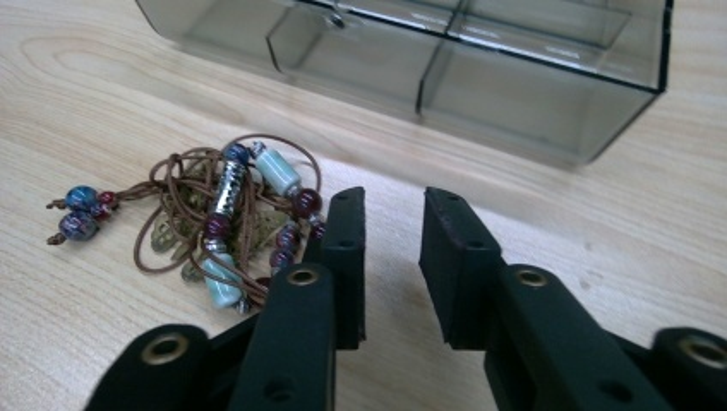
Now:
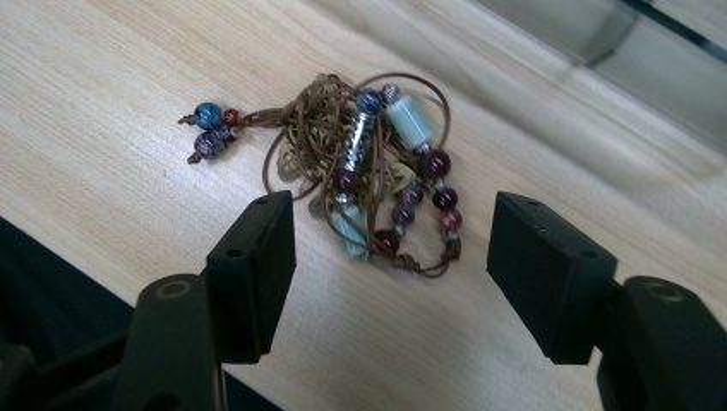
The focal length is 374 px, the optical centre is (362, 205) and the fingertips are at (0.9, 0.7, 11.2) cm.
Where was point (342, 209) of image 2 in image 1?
[212, 254]
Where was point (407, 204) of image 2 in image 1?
[284, 246]
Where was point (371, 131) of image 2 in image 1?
[240, 179]
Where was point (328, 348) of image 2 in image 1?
out of view
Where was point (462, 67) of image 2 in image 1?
[324, 136]
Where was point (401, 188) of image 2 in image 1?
[277, 232]
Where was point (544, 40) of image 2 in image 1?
[388, 110]
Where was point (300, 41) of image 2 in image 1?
[185, 136]
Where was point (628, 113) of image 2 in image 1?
[470, 150]
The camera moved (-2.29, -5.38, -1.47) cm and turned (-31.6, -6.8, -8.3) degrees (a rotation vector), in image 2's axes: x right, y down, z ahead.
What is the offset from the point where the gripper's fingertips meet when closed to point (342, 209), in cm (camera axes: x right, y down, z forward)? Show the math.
Same point in image 1: (212, 254)
Lens distortion: small
Corrected for the turn = (212, 254) rotated by (31.6, 6.8, 8.3) degrees = (260, 19)
Shift in y = 19 - 209 = -190 px
Pixels from centre = 19 - 205 = -186 px
Depth = (focal length * move down - pixels from centre * move ahead) / shift = (374 * (-5.38) - (-186) * (-1.47)) / (-190) = (-2012.12 - 273.42) / (-190) = -2285.54 / (-190) = 12.0 cm
Right of the camera = (x - centre x) * depth / focal length = (342 - 362) * 12.0 / 374 = -0.6 cm
Down from the camera = (y - centre y) * depth / focal length = (209 - 205) * 12.0 / 374 = 0.1 cm
Offset = (right, down, depth) - fingertips = (-0.6, 0.1, 12.0) - (0.9, 0.7, 11.2) = (-1.5, -0.6, 0.8) cm
Is that point where the fingertips would close? maybe
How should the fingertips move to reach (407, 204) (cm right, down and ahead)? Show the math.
Same point in image 1: (284, 246)
Lens distortion: small
Corrected for the turn = (284, 246) rotated by (31.6, 6.8, 8.3) degrees = (335, 20)
Shift in y = 20 - 204 = -184 px
Pixels from centre = 20 - 205 = -185 px
Depth = (focal length * move down - pixels from centre * move ahead) / shift = (374 * (-5.38) - (-185) * (-1.47)) / (-184) = (-2012.12 - 271.95) / (-184) = -2284.07 / (-184) = 12.4 cm
Right of the camera = (x - centre x) * depth / focal length = (407 - 362) * 12.4 / 374 = 1.5 cm
Down from the camera = (y - centre y) * depth / focal length = (204 - 205) * 12.4 / 374 = 0.0 cm
Offset = (right, down, depth) - fingertips = (1.5, 0.0, 12.4) - (0.9, 0.7, 11.2) = (0.6, -0.7, 1.2) cm
Is that point where the fingertips would close? maybe
